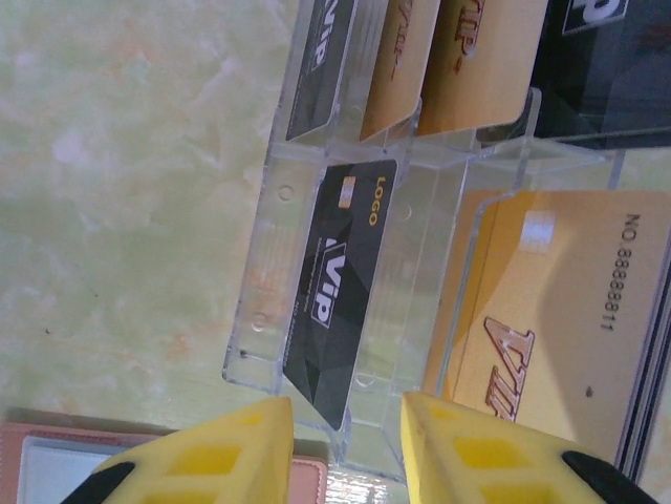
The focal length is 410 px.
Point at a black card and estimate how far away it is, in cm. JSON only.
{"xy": [354, 191], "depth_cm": 14.1}
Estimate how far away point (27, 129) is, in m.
0.19
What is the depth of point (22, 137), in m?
0.19
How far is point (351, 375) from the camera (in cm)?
12.6
